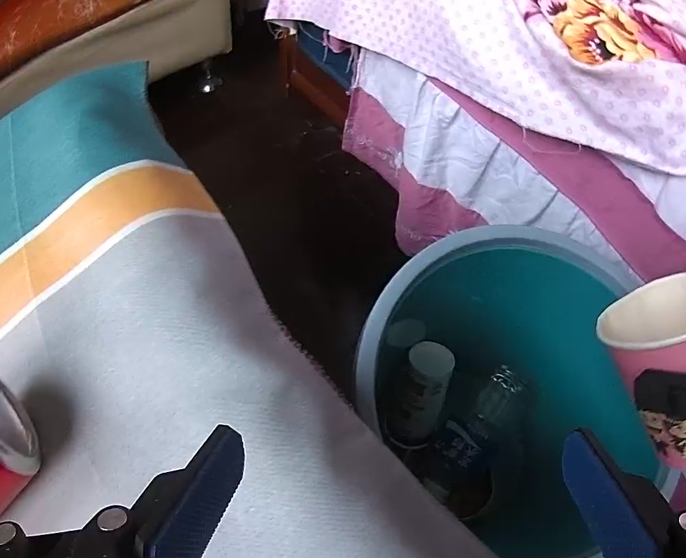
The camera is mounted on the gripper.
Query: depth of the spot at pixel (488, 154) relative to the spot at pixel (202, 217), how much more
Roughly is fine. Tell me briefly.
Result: 17 cm.
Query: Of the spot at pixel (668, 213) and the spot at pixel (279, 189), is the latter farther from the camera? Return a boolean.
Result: True
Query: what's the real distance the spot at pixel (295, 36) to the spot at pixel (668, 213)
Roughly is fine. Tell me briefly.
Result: ~61 cm
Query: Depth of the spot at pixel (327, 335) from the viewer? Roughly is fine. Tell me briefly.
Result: Looks like 77 cm.
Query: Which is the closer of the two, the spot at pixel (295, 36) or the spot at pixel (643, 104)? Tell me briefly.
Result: Closer: the spot at pixel (643, 104)
